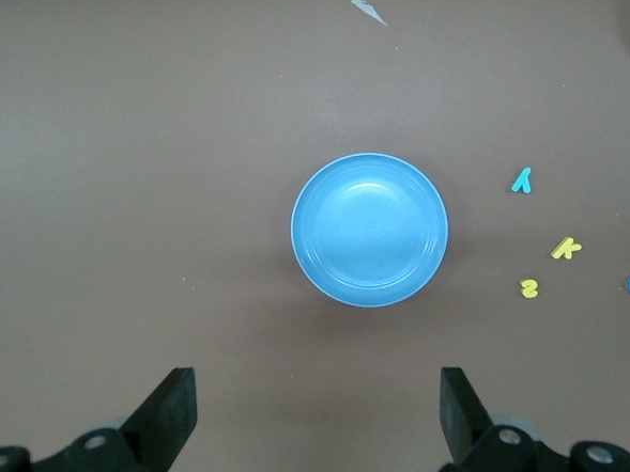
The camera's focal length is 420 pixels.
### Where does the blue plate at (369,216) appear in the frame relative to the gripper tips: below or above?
above

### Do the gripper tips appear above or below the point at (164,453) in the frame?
above

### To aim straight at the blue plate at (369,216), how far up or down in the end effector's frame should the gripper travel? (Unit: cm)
3.4 cm up

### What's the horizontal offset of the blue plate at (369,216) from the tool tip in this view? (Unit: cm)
4.1 cm to the right

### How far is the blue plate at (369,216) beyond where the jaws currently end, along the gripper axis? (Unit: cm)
38.0 cm

